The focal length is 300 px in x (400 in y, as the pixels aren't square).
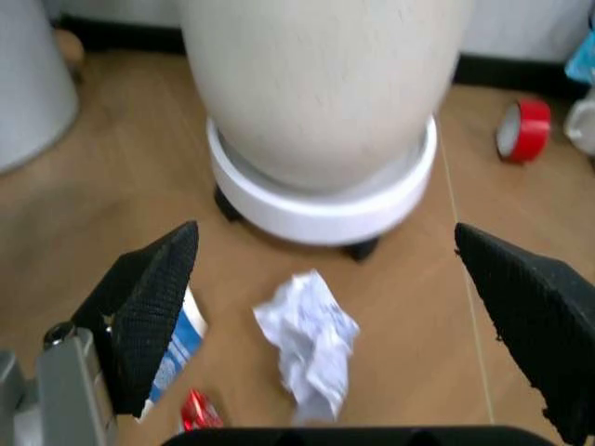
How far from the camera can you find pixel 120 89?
0.798 m

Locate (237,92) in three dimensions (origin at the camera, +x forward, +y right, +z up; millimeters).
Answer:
(340, -65, 113)

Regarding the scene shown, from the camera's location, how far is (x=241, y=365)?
0.404 m

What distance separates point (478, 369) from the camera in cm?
41.1

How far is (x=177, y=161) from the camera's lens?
2.063ft

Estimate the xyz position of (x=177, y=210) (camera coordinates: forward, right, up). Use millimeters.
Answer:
(554, -218, 21)

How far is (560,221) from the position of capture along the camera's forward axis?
1.840ft

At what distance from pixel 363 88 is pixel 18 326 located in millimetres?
536

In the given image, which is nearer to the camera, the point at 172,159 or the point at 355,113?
the point at 355,113

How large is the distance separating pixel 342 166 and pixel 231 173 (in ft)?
0.563

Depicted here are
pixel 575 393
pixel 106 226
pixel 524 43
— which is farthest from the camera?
pixel 524 43

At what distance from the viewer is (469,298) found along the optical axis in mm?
470

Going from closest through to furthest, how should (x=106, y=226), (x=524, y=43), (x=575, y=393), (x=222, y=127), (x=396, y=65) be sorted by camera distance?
(x=575, y=393)
(x=396, y=65)
(x=222, y=127)
(x=106, y=226)
(x=524, y=43)

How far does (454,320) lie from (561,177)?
409mm

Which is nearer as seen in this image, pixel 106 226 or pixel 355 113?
pixel 355 113

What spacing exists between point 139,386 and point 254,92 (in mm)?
289

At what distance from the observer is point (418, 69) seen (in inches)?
12.47

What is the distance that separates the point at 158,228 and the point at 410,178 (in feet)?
1.394

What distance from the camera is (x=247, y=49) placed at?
306mm

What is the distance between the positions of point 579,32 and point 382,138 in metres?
0.710

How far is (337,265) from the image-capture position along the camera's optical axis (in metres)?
0.491

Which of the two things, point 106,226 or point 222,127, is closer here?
point 222,127

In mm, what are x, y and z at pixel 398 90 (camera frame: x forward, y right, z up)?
(321, 110, 108)
